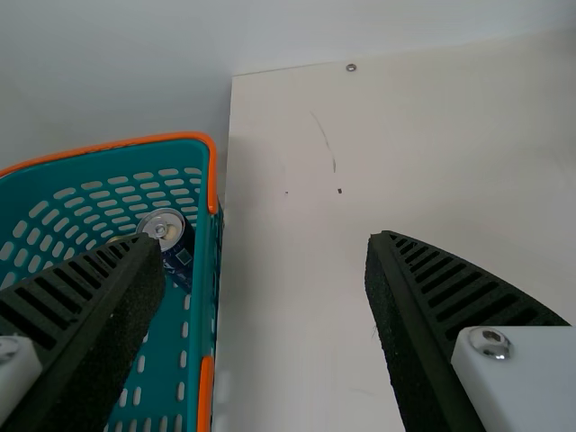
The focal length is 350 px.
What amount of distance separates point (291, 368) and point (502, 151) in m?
0.318

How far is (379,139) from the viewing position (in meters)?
0.414

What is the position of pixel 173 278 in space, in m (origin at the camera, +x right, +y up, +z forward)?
(-0.137, -0.081, 0.417)

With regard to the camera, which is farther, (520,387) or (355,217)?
(355,217)

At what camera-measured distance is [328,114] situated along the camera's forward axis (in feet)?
1.465

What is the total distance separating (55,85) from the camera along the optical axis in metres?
0.512

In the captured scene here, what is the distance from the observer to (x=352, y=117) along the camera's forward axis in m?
0.438

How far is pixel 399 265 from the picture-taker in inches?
3.94

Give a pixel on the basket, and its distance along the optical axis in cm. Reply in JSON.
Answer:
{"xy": [209, 269], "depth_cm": 30.6}

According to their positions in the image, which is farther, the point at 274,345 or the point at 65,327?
the point at 274,345

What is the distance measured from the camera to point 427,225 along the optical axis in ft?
1.143

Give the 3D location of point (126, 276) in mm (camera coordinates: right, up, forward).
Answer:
(-43, -18, 93)

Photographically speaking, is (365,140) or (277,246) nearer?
(277,246)

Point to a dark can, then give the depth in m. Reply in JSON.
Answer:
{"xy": [171, 239], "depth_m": 0.364}

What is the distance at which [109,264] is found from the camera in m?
0.100

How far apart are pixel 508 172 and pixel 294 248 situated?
24.0cm

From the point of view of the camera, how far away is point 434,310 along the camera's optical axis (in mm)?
82

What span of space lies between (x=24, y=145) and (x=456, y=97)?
0.623m

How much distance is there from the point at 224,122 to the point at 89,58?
208 millimetres
